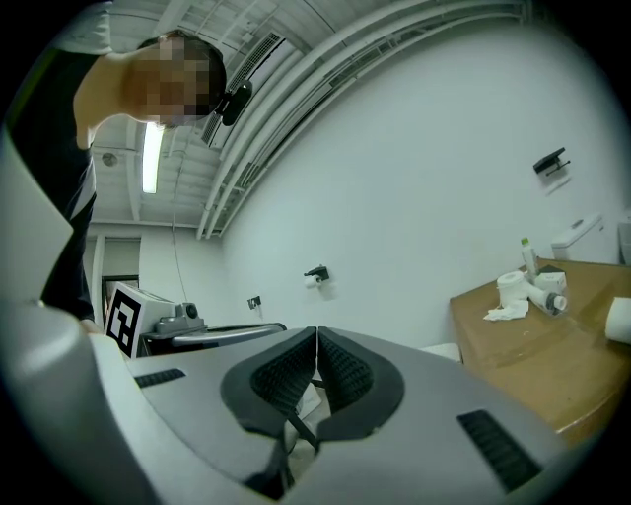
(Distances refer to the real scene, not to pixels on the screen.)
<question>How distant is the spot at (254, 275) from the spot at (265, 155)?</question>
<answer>About 152.1 cm.</answer>
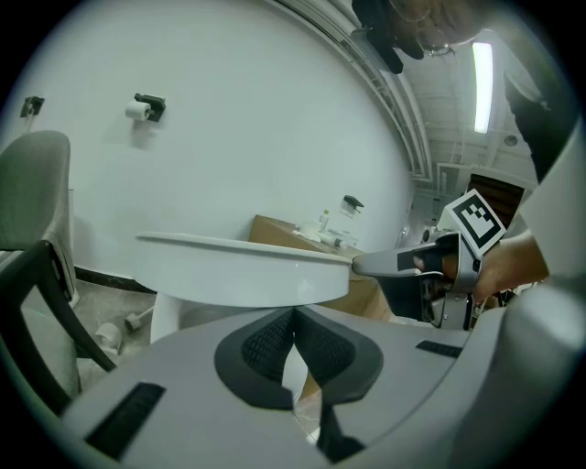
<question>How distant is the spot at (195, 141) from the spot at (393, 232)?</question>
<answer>About 336.0 cm.</answer>
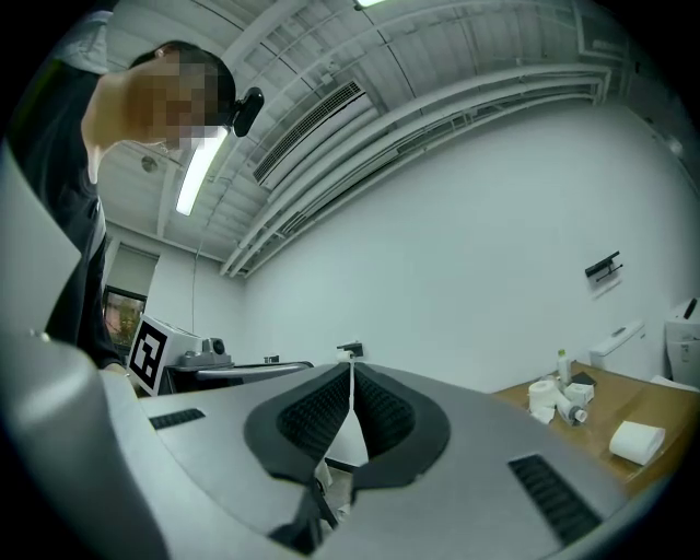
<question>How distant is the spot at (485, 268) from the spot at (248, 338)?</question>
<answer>About 292.3 cm.</answer>
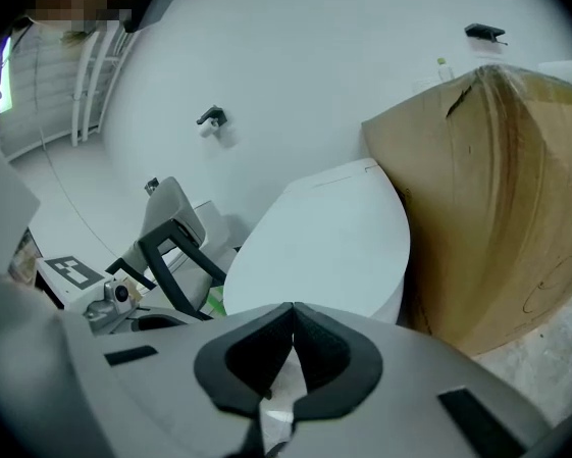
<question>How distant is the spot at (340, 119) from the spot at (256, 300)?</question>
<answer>About 86.3 cm.</answer>
